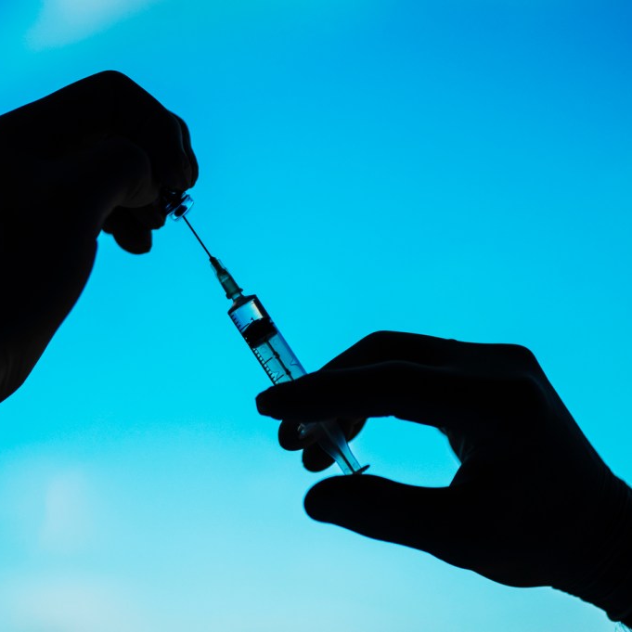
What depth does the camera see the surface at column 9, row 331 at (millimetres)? 196 millimetres.
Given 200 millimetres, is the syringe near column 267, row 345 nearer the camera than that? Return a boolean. False
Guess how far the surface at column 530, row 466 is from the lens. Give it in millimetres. 217 millimetres.
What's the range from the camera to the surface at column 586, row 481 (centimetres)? 22.3 centimetres.
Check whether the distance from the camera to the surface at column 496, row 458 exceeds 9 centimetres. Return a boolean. True
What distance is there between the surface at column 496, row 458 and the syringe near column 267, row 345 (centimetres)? 10.8 centimetres.
